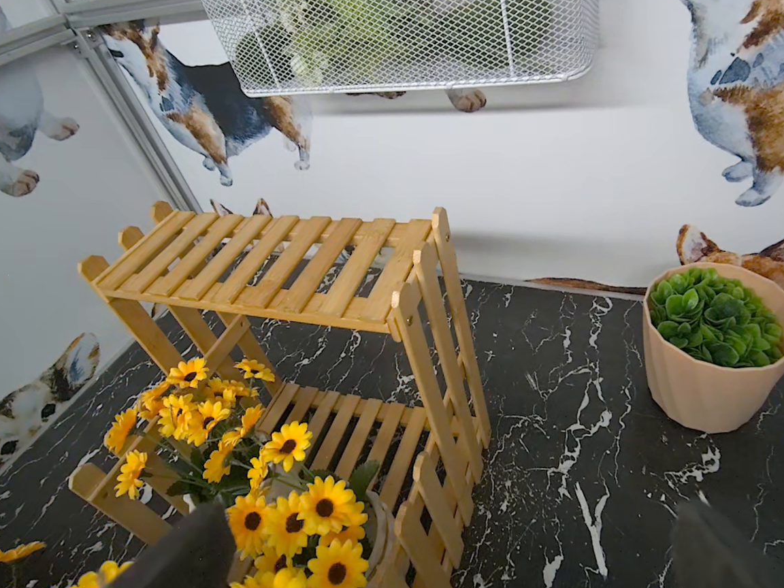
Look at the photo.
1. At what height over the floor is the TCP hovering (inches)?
15
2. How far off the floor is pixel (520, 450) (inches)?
0
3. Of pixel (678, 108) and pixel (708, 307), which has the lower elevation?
pixel (708, 307)
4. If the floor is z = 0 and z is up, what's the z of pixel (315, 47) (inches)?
14
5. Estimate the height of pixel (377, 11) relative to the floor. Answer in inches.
15
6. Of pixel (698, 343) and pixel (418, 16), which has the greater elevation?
pixel (418, 16)
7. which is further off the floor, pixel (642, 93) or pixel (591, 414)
pixel (642, 93)
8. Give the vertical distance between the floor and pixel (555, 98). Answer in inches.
10
